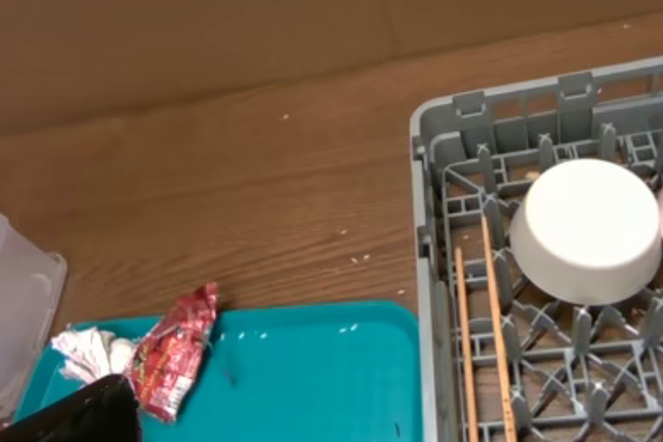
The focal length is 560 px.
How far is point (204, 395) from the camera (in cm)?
51.4
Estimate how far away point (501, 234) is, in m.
0.510
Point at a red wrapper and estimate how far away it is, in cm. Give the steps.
Pixel: (163, 367)
Edge pixels: (143, 409), (205, 285)
Size in the image = √((205 − 143)² + (409 − 285)²) = 139 px
True size ≈ 12.2 cm
Distance = focal length × true size / size in the image = 560 × 12.2 / 139 = 49.2 cm
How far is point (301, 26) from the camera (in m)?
0.672
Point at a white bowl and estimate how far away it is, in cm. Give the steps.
Pixel: (585, 224)
Edge pixels: (509, 237), (658, 227)
Size in the image = √((658 − 509)² + (237 − 227)²) = 149 px
True size ≈ 10.9 cm
Distance = focal length × true size / size in the image = 560 × 10.9 / 149 = 41.0 cm
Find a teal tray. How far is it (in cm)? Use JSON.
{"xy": [296, 439], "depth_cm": 47.0}
